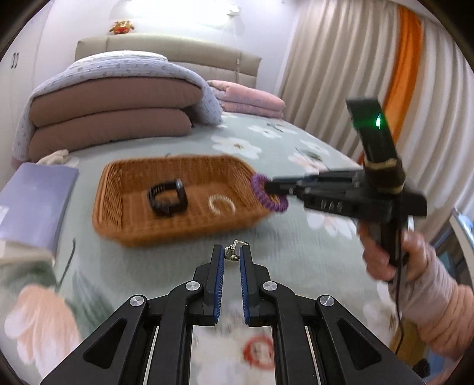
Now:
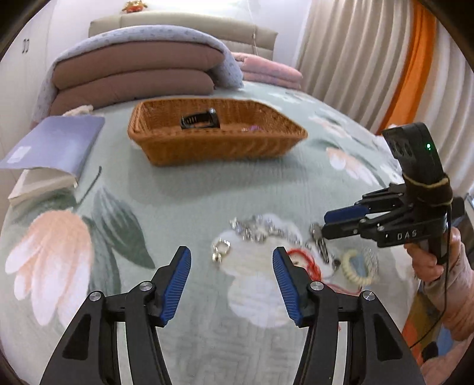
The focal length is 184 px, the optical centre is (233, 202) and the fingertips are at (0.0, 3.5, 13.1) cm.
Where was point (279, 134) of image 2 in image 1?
[248, 213]
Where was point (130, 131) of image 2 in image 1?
[94, 220]
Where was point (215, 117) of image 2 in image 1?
[182, 191]
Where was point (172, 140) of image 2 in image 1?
[136, 237]
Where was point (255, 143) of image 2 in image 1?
[223, 225]
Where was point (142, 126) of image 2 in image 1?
[109, 201]
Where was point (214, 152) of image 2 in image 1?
[181, 235]
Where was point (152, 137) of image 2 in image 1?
[115, 233]
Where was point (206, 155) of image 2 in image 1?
[174, 237]
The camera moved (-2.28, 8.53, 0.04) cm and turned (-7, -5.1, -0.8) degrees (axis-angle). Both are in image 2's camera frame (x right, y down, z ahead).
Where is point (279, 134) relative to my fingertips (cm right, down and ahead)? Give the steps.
Same point in image 1: (248, 213)
Lens distortion: too large to triangulate
Depth ≈ 25.4 cm
Right of the camera ≈ 6.8 cm
Down from the camera ≈ -10.2 cm
From the fingertips = (right, down, depth) - fingertips = (6.8, -10.2, 25.4) - (0.0, 3.5, 13.1) = (6.8, -13.7, 12.3) cm
Between the fingers? no
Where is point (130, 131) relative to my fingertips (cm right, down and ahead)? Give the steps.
Same point in image 1: (94, 220)
Lens distortion: too large to triangulate
Depth ≈ 18.7 cm
Right of the camera ≈ -12.7 cm
Down from the camera ≈ -8.8 cm
From the fingertips = (right, down, depth) - fingertips = (-12.7, -8.8, 18.7) - (0.0, 3.5, 13.1) = (-12.7, -12.3, 5.6) cm
Between the fingers? no
